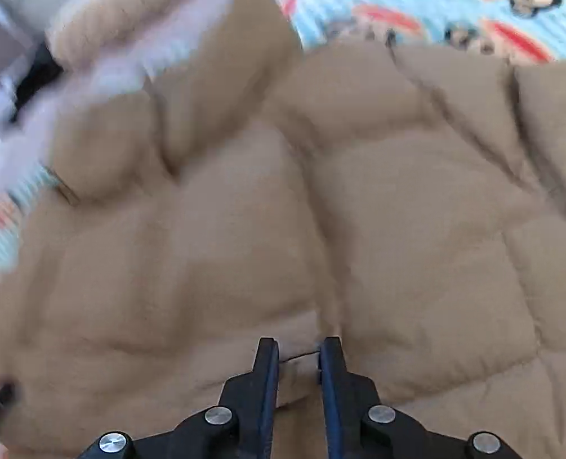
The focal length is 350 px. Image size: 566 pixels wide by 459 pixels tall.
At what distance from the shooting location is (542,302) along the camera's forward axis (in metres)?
0.111

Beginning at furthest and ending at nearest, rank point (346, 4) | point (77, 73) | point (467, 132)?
point (77, 73) > point (346, 4) > point (467, 132)

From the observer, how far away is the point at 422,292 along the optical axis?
13.1cm

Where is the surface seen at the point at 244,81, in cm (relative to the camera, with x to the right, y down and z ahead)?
(-2.6, -9.8, 21.3)

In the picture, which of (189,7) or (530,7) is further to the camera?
(189,7)

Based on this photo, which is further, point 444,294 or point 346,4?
point 346,4

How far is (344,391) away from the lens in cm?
8.3

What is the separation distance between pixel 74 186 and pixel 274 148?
5.75 inches

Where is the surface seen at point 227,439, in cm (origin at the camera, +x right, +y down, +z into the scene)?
(-1.3, 4.8, 6.9)

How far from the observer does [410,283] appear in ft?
0.441

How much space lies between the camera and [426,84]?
17.7 cm

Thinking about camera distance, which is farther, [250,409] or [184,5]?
[184,5]

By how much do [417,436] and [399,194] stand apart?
11.5 cm

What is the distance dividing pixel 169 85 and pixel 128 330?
16.6 centimetres

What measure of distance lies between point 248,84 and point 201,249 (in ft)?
0.387

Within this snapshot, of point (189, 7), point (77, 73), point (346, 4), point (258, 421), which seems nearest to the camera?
point (258, 421)

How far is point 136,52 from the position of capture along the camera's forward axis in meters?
0.405

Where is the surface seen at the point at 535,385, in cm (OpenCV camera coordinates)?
(9.8, 5.8, 9.8)

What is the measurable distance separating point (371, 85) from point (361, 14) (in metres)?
0.126

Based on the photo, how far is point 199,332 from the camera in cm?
15.0

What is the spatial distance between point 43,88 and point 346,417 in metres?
0.855

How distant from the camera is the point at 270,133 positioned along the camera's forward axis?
196mm

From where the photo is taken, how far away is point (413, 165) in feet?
0.533
